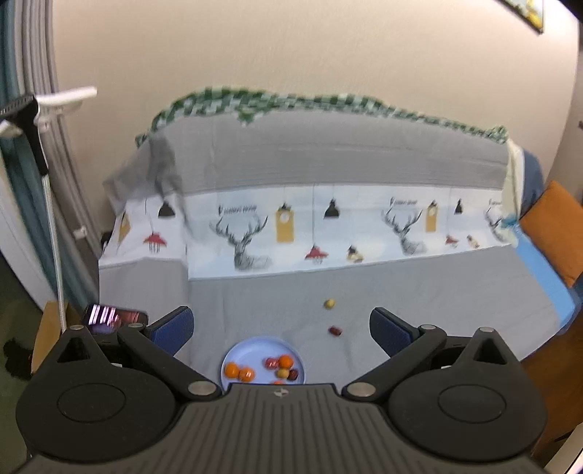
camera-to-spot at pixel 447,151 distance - 908 millimetres
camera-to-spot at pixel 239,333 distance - 694 millimetres
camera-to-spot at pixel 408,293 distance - 819 millimetres
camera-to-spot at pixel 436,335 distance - 85 millimetres
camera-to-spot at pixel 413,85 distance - 877 millimetres
